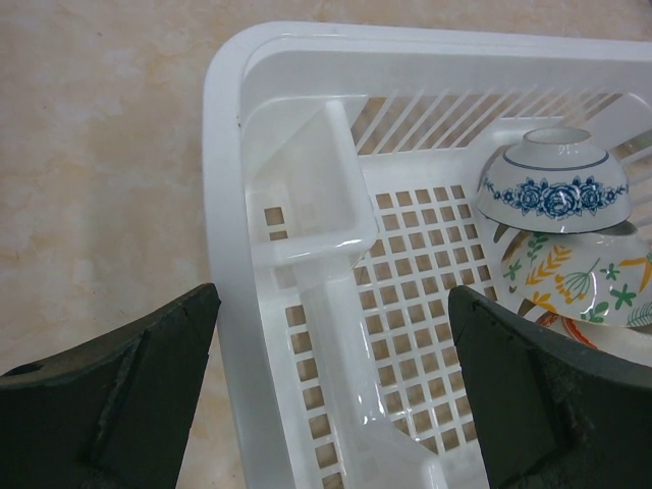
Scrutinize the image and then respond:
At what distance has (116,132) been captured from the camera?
303mm

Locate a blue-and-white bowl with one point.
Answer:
[552, 189]

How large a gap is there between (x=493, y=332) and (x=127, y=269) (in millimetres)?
255

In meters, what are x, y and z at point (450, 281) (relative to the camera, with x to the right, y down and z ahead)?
(0.103, 0.031, 0.344)

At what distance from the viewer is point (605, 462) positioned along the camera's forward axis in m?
0.065

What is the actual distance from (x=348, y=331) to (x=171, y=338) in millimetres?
184

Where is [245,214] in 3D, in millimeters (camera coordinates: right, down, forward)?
(-34, -12, 156)

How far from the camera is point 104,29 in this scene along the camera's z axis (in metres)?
0.322

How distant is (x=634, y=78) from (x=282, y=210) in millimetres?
301

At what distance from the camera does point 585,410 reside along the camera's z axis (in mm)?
68

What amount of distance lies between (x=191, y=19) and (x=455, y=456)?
0.433m

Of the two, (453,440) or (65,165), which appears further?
(453,440)

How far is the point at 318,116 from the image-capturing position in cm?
24.0

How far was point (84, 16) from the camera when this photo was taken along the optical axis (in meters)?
0.319

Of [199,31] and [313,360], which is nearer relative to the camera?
[313,360]

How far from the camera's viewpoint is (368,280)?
32.1 cm

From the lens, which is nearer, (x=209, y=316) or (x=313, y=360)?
(x=209, y=316)

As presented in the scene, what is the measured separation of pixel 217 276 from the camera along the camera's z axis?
149 millimetres
